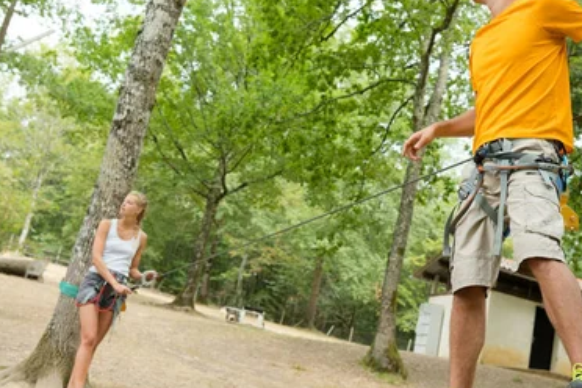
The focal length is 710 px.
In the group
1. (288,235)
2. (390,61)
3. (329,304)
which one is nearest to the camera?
(390,61)

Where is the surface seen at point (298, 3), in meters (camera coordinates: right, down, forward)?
(0.14, -3.79, 13.97)

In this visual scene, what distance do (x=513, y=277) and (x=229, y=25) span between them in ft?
41.1

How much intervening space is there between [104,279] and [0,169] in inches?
1172

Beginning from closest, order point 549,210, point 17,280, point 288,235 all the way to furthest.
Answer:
1. point 549,210
2. point 17,280
3. point 288,235

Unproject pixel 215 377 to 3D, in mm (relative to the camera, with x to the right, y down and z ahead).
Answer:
(-1081, 2635, 10422)

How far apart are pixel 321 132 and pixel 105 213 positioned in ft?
32.0

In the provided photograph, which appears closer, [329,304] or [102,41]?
[102,41]

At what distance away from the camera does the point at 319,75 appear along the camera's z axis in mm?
15350

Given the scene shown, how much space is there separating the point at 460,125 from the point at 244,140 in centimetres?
1643

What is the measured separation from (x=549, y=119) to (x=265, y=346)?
44.2ft

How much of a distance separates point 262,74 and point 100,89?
5275 mm

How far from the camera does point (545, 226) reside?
255 cm

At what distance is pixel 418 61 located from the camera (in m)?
16.0

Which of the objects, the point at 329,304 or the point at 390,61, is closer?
the point at 390,61

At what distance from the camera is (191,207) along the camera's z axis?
114 feet

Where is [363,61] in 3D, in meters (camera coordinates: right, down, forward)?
(1.62, -2.95, 15.60)

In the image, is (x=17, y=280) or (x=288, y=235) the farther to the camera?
(x=288, y=235)

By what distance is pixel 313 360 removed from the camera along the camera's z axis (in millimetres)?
14541

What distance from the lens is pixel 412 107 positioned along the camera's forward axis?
56.0 feet

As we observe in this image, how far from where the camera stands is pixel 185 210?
36.5m

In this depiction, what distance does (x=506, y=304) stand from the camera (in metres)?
22.8

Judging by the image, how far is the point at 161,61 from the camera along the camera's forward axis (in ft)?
22.0
